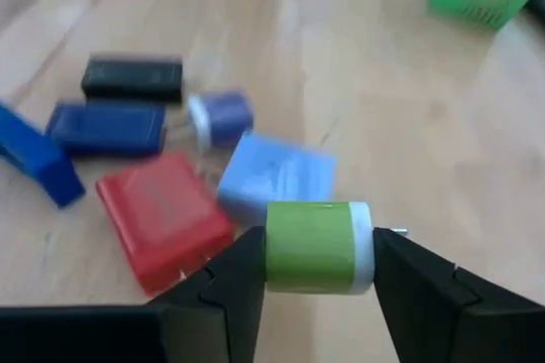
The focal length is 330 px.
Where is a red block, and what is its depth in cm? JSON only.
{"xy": [175, 228], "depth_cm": 14.2}
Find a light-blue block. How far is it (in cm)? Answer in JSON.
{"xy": [278, 171], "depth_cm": 16.9}
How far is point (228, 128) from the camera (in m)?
0.191
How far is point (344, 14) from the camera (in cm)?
34.9
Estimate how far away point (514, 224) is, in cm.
20.6
